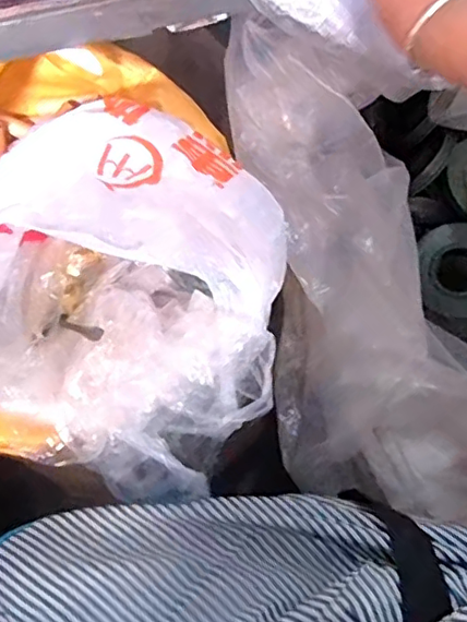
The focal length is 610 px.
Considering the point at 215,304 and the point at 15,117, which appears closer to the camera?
the point at 215,304

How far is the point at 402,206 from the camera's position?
2.170 feet

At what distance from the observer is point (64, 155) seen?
542mm

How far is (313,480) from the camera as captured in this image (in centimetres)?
64.0

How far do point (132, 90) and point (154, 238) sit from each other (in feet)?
0.616

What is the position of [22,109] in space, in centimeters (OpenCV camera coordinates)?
(-26.8, -25.6, 76.6)

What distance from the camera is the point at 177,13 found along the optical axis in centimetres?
56.9

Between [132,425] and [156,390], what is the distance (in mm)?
36

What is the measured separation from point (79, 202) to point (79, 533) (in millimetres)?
269

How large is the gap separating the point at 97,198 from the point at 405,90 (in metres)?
0.337

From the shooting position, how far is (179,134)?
1.746 ft

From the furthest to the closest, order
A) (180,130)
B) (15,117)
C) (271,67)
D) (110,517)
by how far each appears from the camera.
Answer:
(15,117), (271,67), (180,130), (110,517)

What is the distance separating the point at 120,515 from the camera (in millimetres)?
483

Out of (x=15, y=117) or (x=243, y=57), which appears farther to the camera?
(x=15, y=117)

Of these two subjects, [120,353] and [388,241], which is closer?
[120,353]

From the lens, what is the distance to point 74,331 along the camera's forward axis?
1.946ft

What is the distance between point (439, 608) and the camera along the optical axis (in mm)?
397

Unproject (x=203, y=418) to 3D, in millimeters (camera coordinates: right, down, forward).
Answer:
(-27, 94, 555)

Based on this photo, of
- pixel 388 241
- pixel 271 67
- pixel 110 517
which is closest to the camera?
pixel 110 517

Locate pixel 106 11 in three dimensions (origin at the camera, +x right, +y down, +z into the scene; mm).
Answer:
(-116, -274, 544)

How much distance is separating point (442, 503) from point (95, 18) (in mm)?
594

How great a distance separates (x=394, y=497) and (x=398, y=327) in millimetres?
161

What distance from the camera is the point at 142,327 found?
576mm
